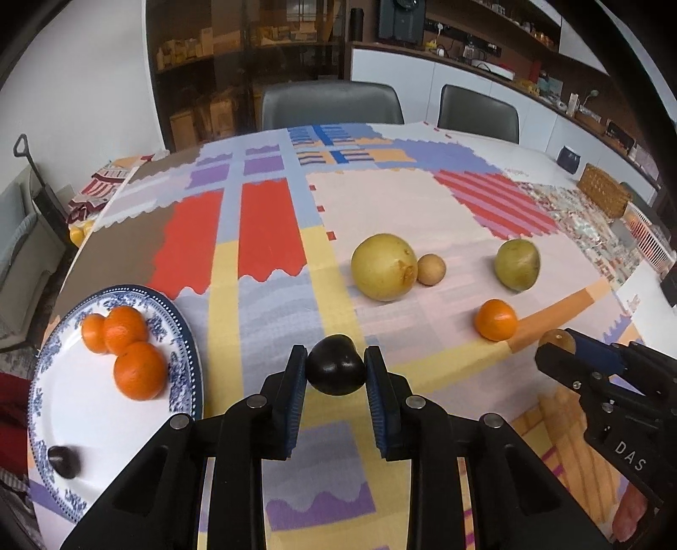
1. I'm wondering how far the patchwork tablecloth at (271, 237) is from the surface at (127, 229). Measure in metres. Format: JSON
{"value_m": 0.220}
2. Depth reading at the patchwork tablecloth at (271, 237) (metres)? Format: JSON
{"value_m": 0.241}
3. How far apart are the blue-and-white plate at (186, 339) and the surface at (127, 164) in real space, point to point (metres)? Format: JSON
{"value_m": 1.424}
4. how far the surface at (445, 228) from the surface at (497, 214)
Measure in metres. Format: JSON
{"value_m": 0.110}
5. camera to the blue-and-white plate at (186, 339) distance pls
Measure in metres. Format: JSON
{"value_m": 0.155}
